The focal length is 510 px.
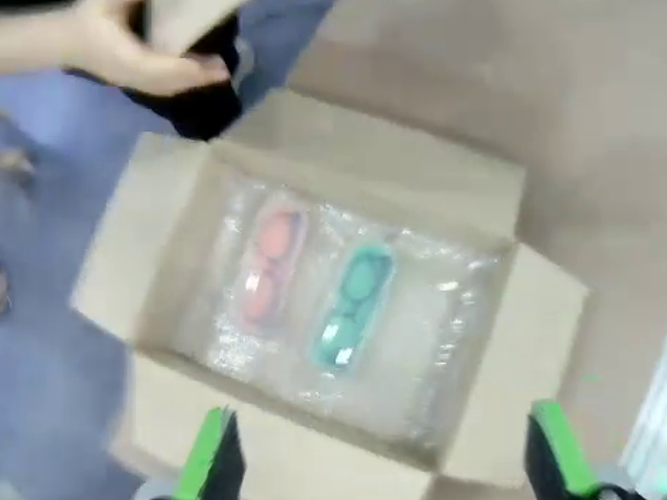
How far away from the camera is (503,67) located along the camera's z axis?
64.1 centimetres

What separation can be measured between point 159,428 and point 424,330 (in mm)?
329

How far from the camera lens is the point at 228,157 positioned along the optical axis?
597 millimetres

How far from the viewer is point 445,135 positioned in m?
0.63

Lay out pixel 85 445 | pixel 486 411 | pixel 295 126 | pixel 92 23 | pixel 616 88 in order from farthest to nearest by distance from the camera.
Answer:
pixel 85 445 → pixel 616 88 → pixel 295 126 → pixel 486 411 → pixel 92 23

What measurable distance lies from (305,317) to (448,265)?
0.601 feet

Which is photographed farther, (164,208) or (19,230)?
(19,230)

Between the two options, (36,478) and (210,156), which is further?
(36,478)

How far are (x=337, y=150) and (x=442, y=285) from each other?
0.622 ft

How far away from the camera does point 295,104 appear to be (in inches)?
23.14

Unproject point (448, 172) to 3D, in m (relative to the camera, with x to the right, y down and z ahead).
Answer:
(0.126, -0.087, 0.556)

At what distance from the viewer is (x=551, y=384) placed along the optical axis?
50.2 cm

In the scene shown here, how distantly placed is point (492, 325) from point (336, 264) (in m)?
0.21

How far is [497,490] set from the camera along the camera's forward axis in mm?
532

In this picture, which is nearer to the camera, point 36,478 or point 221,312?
point 221,312

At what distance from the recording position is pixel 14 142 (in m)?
1.83

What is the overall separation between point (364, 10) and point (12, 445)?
1847 mm

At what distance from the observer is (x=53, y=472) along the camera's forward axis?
150.6cm

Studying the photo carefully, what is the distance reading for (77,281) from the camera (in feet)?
5.39

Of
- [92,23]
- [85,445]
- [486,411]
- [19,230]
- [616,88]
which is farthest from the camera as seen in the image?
[19,230]

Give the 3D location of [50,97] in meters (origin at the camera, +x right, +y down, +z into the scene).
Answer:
(-1.184, -0.640, 1.851)

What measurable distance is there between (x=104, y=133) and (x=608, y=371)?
179.9 centimetres

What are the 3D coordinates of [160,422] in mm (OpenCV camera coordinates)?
(-200, 193, 541)
